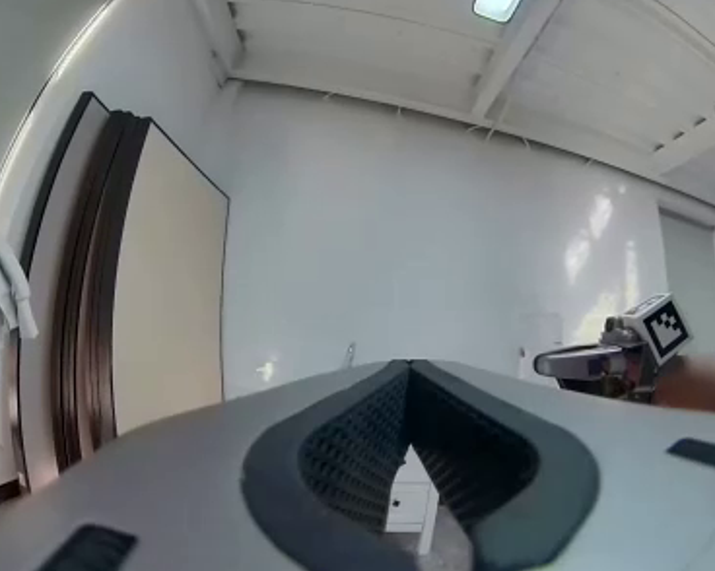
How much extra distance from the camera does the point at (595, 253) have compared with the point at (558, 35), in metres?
around 0.84 m
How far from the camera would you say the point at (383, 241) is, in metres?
around 1.91 m
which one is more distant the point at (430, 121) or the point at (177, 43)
the point at (430, 121)
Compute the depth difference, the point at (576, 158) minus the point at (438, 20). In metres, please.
around 0.75 m
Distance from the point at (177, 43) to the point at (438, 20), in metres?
around 1.61 m
